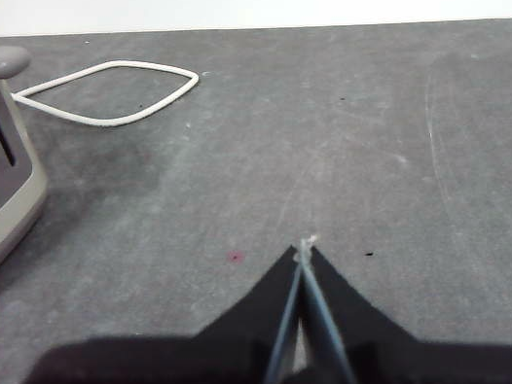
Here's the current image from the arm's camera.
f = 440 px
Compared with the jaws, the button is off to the left.
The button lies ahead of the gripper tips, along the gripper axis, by 0.132 m.
